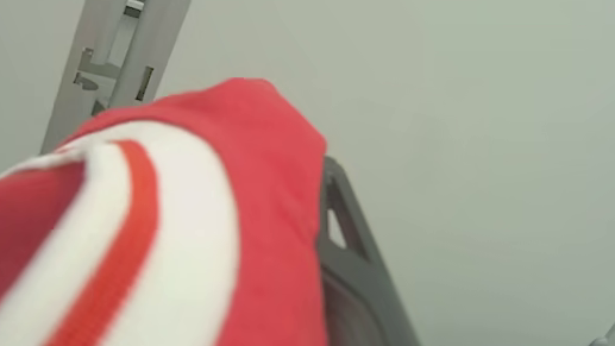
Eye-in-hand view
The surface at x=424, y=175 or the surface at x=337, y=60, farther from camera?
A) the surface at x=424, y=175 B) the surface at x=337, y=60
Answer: A
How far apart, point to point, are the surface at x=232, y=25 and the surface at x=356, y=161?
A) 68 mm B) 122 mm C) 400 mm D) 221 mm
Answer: D
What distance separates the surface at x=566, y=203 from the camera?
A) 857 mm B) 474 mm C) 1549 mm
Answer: A
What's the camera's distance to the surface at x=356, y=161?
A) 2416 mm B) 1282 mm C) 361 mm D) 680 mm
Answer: D
